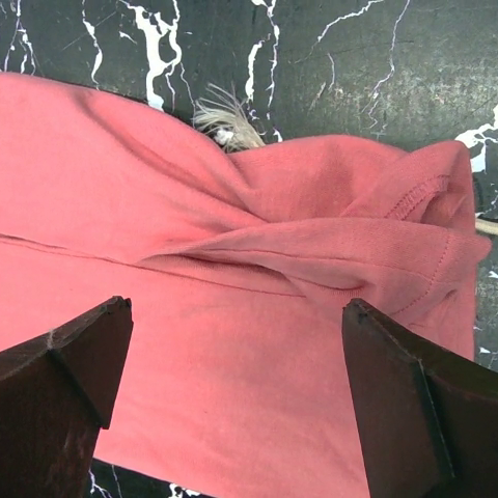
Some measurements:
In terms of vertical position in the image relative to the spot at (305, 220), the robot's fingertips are further down.
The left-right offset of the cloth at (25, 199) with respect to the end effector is 5.0 in to the left.
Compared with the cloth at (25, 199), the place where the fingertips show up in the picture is lower.
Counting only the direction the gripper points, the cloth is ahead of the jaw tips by 4.4 in.
